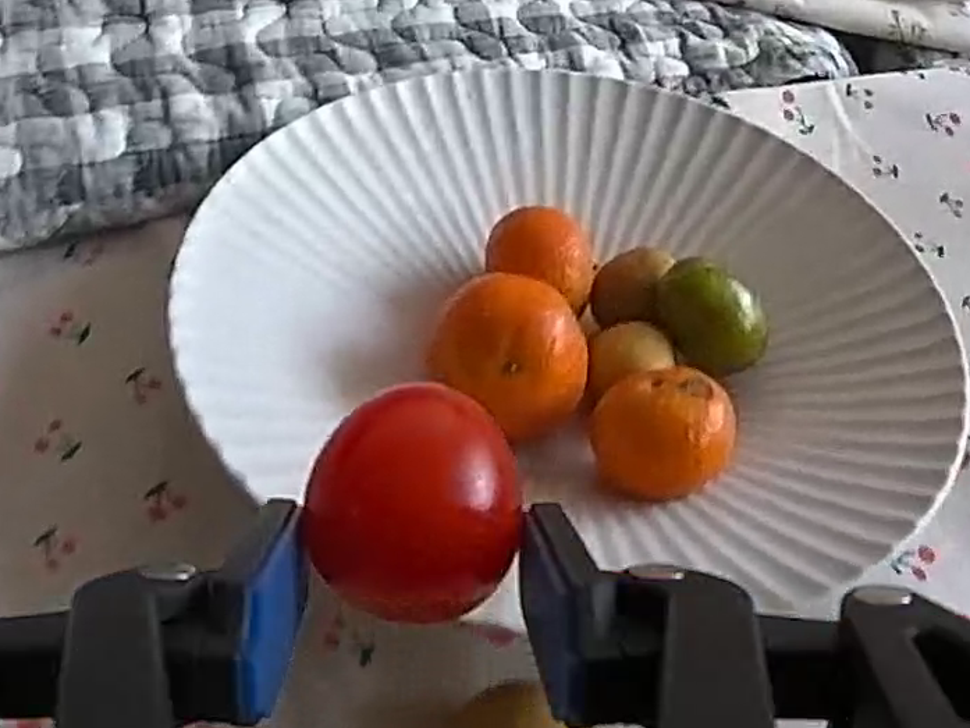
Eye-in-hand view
Q1. If the green fruit at 718,329 had to go to where the white ribbed plate at 316,266 is, what would the move be in the camera's left/right, up/down and forward/back directions? Answer in mm.
A1. left: 111, up: 17, forward: 22

Q2. Is the green fruit at 718,329 narrow enough for a 10 millimeters grip? Reply YES or NO.
A2. NO.

Q3. To get the orange tomato at 510,347 over to the green fruit at 718,329, would it have to go right or left in the image?
A3. right

